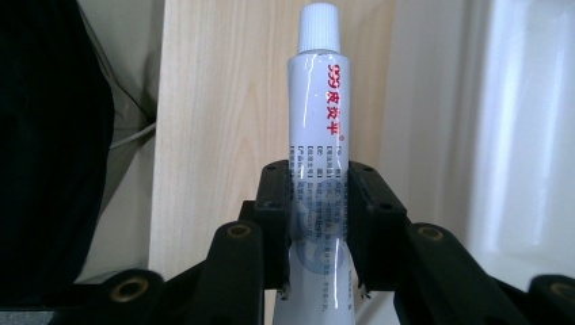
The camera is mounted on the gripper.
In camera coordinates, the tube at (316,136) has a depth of 10 centimetres.
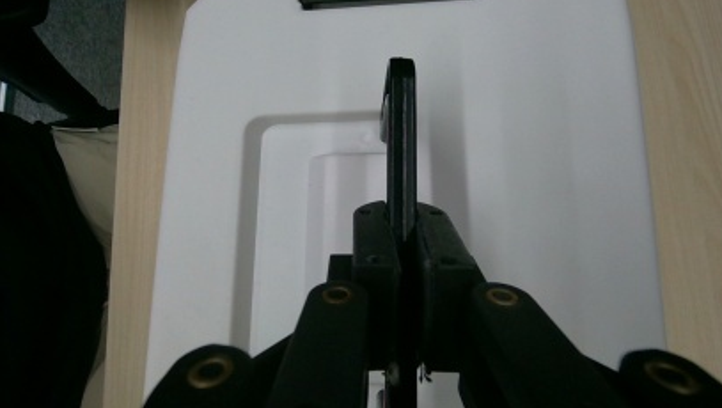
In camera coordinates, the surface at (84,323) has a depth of 39 centimetres.
